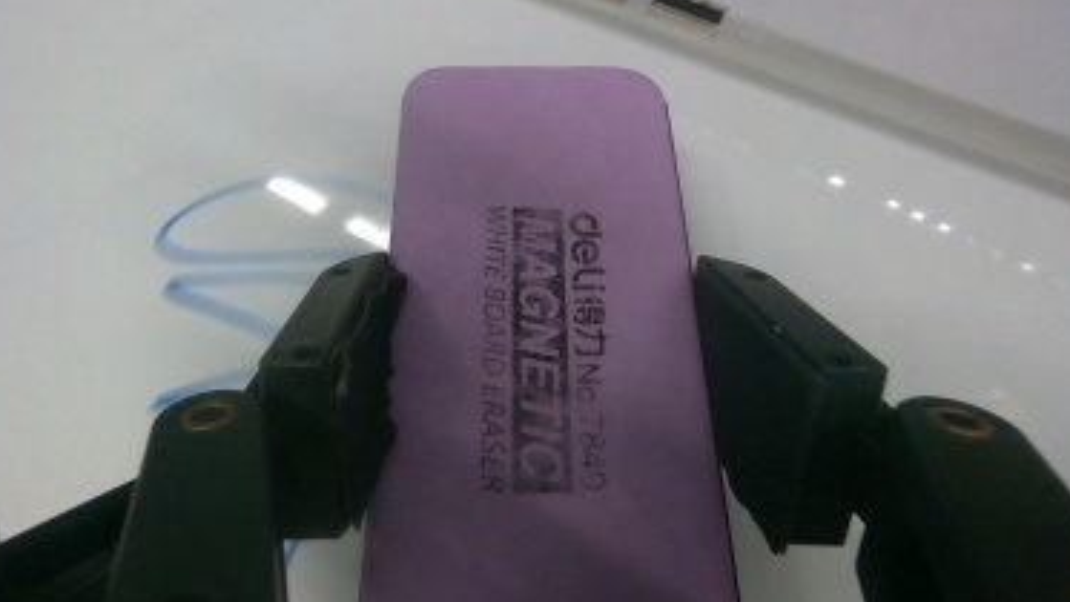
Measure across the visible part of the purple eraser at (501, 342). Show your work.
Physical span ~ 4.1 cm
Edge pixels: (394, 342), (698, 342)
Span in the image = 698 - 394 = 304 px
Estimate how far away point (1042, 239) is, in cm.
13.7
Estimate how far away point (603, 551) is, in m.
0.074
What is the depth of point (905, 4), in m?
0.179
